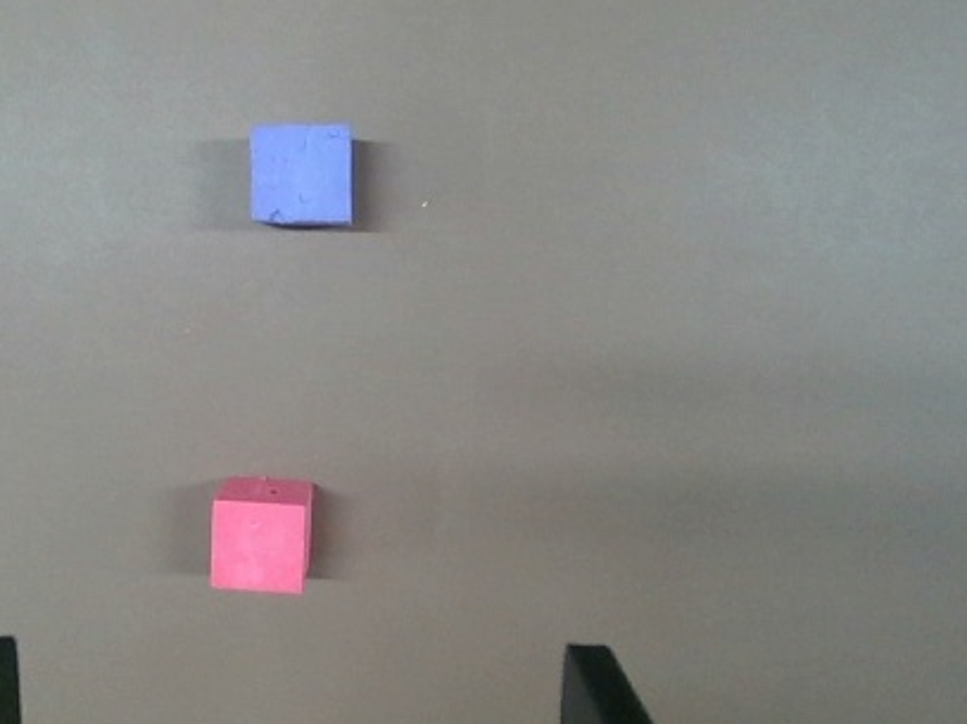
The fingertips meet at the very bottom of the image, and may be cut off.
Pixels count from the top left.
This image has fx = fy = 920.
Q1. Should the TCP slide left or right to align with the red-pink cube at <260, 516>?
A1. left

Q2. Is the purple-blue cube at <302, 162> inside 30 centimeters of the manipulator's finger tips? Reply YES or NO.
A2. NO

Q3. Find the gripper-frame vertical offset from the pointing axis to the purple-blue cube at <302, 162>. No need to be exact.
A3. up by 14 centimeters

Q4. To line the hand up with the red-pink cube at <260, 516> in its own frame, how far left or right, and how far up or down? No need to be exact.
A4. left by 5 centimeters, then down by 8 centimeters

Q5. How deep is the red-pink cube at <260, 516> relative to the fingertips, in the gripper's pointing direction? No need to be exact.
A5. approximately 42 centimeters

